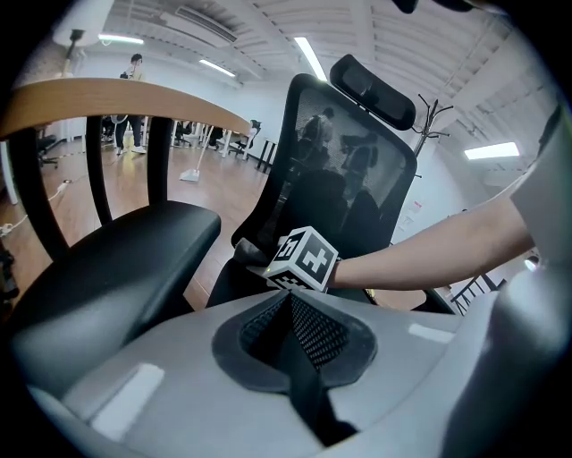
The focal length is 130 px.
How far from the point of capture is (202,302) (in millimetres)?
554

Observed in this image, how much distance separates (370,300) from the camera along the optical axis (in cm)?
38.6

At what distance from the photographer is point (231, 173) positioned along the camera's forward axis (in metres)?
2.26

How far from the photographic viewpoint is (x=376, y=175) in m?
0.35

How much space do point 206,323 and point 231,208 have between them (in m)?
1.43

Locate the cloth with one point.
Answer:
[246, 254]

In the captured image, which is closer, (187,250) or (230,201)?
(187,250)

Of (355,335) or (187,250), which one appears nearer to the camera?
(355,335)

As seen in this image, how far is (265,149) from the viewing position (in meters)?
3.30

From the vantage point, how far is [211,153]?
295.4 cm

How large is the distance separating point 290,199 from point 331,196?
10.7 cm

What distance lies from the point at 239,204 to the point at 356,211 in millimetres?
1374

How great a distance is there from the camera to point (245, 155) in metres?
3.46

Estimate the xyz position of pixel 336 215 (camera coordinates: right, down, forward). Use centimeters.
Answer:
(13.5, -2.7, 34.7)

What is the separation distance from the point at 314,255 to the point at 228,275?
8.24 inches

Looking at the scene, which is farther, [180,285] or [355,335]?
[180,285]

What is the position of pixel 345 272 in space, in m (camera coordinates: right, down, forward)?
(0.095, 0.076, 0.200)

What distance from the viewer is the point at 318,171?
1.032ft
